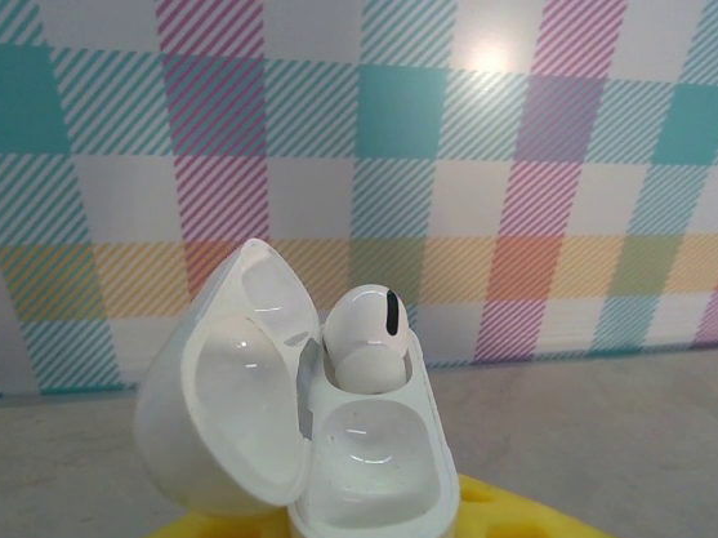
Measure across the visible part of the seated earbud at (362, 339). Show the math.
Physical size ≈ 1.5 cm
Edge pixels: (324, 339), (407, 339)
Size in pixels = 407 − 324 = 83 px
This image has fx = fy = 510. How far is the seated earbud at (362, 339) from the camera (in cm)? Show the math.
Distance = focal length × physical size / size in pixels = 510 × 1.5 / 83 = 9.2 cm
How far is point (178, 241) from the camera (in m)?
0.522
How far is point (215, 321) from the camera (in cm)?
6.8
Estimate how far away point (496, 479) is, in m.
0.492
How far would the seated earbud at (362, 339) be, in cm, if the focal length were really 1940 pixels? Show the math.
Distance = focal length × physical size / size in pixels = 1940 × 1.5 / 83 = 35.1 cm
